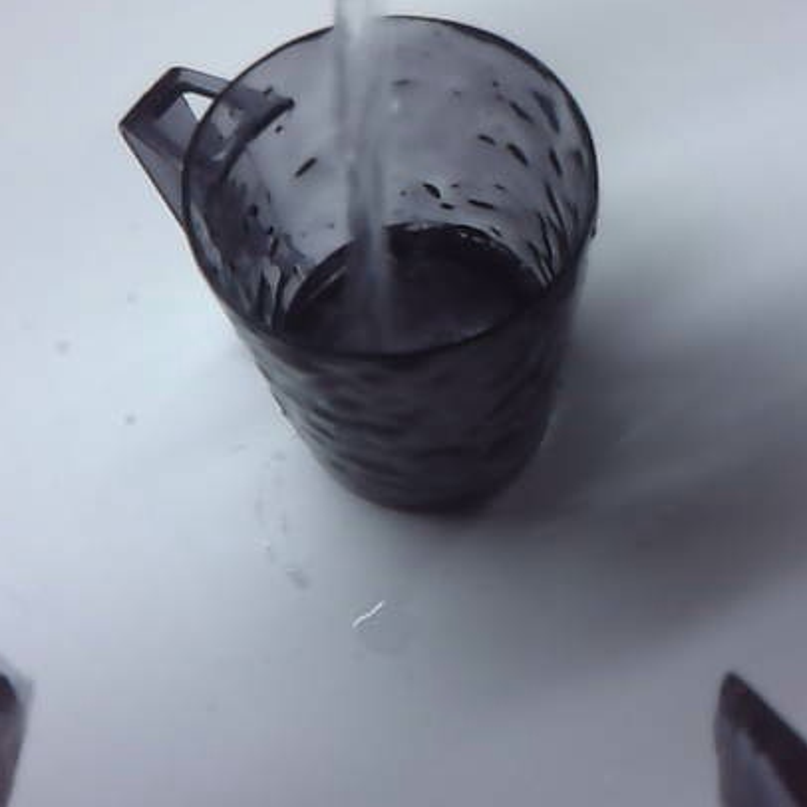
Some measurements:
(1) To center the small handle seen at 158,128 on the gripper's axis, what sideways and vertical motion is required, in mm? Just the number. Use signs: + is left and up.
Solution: (52, 28)
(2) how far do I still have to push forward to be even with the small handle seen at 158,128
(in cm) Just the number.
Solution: 12.3
